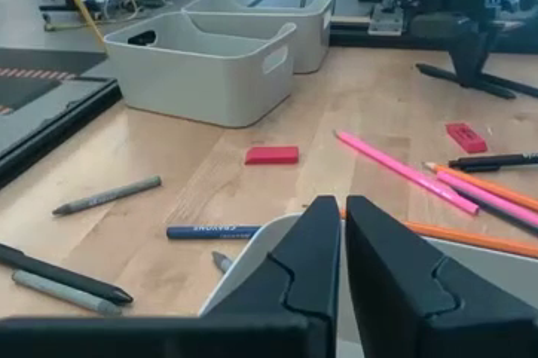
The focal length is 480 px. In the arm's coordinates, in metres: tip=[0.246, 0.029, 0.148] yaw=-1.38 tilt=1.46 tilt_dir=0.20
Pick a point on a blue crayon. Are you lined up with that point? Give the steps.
Blue crayon: at (180, 230)
Going straight down, the gripper lands: below the image
Gap right in the image ≈ -0.101 m
Gap up in the image ≈ 0.197 m
Image right, in the arm's axes = (cos(yaw), sin(yaw)) = (cos(-1.38), sin(-1.38)) = (0.190, -0.982)
Image up, in the arm's axes = (-sin(yaw), cos(yaw)) = (0.982, 0.190)
Move = gap right × image right + gap up × image up = -0.101 × (0.190, -0.982) + 0.197 × (0.982, 0.190) = (0.174, 0.137) m
Target = tip + move = (0.246, 0.029) + (0.174, 0.137) = (0.420, 0.166) m
Distance to move = √(0.174² + 0.137²) = 0.221 m
Lined up (within 0.02 m)? 0.221 ≥ 0.02, so no
